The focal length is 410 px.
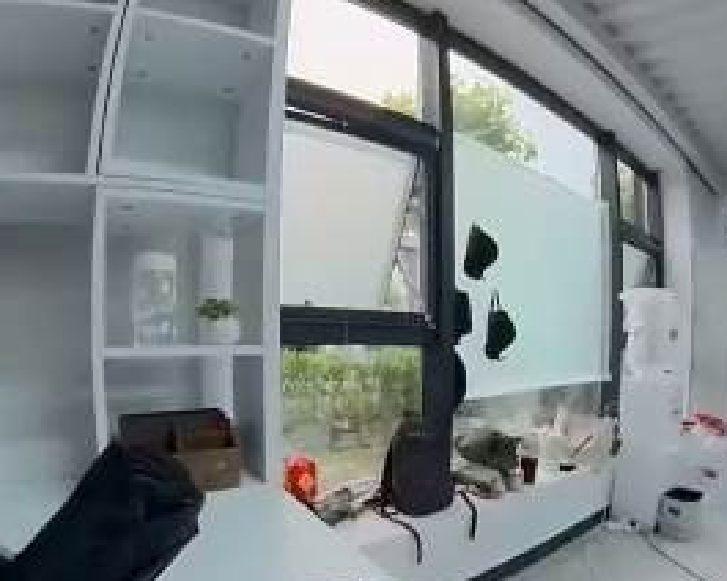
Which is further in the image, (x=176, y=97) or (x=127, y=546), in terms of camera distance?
(x=176, y=97)

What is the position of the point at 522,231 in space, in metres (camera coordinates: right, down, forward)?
(0.844, -0.335, 2.168)

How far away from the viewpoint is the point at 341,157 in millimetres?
1623

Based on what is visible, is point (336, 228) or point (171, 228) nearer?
point (171, 228)

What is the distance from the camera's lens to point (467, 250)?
6.243 ft

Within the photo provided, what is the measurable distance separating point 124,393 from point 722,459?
3160 millimetres

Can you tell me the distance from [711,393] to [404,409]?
271.2cm

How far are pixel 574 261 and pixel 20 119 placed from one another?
266.2 centimetres

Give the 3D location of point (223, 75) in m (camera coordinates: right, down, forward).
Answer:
(-0.284, -0.454, 0.825)

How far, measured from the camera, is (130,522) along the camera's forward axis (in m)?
0.161

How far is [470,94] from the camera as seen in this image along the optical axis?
2.076 m

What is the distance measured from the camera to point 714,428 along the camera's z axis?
2.180 m

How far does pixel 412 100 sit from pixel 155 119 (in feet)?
4.243

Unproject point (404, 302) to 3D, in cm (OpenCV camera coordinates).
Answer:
(17.1, 4.9, 173.0)

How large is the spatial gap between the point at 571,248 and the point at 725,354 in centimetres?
165.4

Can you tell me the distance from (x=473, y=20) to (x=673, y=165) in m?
2.429

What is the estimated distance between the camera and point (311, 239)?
1.519 metres

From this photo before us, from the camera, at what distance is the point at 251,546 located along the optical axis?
43.7cm

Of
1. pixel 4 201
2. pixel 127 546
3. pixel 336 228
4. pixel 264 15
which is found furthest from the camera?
pixel 336 228

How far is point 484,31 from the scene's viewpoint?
1.985 m

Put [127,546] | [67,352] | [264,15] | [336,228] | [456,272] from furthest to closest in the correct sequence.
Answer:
[456,272]
[336,228]
[264,15]
[67,352]
[127,546]

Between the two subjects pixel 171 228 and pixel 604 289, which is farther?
pixel 604 289

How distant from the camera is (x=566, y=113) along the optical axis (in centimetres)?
252.8
